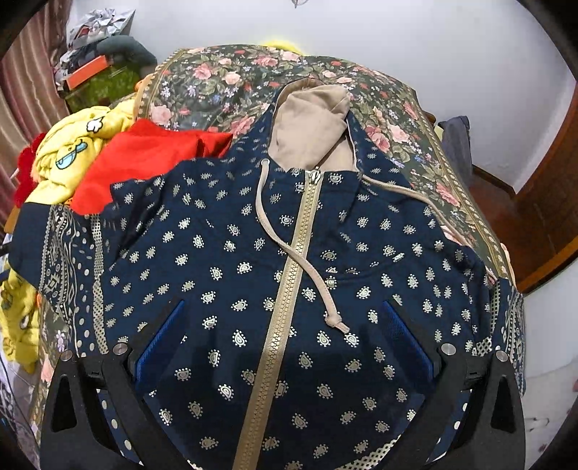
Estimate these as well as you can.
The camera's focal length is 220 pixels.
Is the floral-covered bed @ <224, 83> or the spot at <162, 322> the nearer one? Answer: The spot at <162, 322>
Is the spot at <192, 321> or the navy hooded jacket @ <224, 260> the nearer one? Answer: The spot at <192, 321>
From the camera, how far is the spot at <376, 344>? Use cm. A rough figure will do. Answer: ~14 cm
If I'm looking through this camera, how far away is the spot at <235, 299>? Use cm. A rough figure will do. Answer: ~16 cm
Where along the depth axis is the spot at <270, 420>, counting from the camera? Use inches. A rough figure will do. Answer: ~4 in
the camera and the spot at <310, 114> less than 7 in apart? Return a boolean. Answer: False
